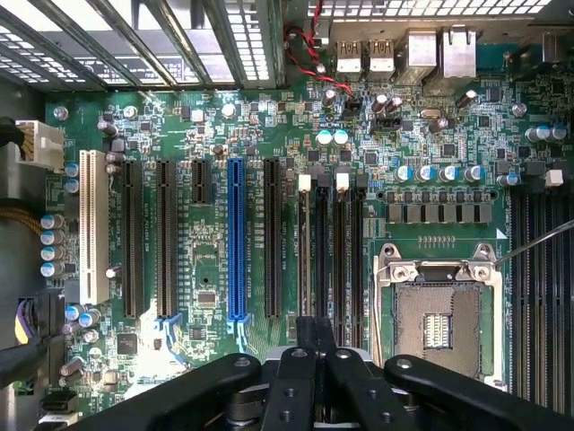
When the surface at (469, 33) and the surface at (421, 98) are compared by camera distance, the farther is the surface at (421, 98).
The vector from the surface at (469, 33) to the surface at (380, 152) has a length of 7.3 centimeters.
Relative to the camera, the surface at (23, 147) sits at a depth of 18.1 centimeters.
The camera sees the surface at (316, 65) at a depth of 19.9 centimeters.
